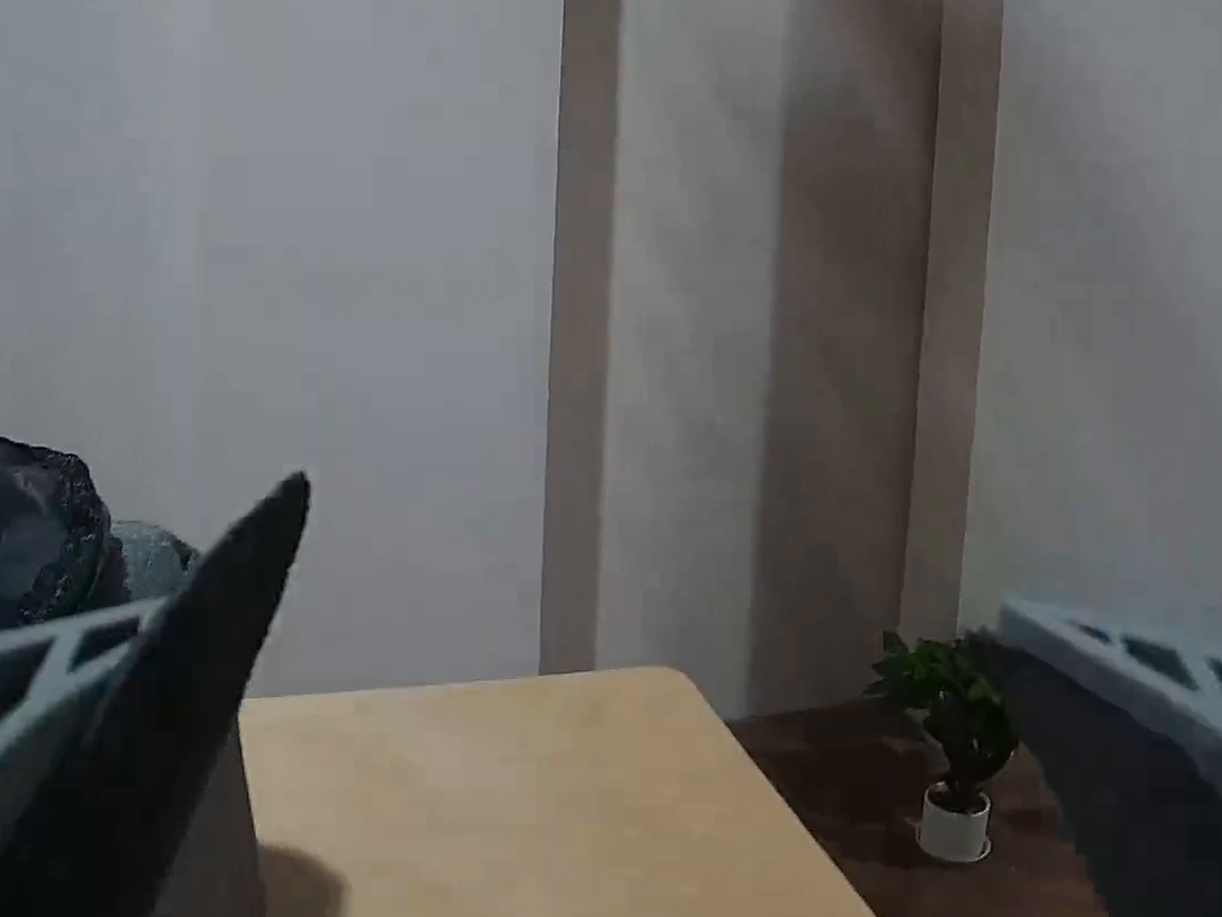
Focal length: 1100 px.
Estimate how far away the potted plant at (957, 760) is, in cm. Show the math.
Real span ≈ 34.1 cm
Edge pixels: (917, 642), (988, 851)
Span in pixels = √((988 - 917)² + (851 - 642)²) = 221 px
Distance from the camera = focal length · real span / span in pixels = 1100 · 34.1 / 221 = 169.7 cm
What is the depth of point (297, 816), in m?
0.454
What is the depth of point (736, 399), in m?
1.972
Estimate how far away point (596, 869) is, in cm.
43.2
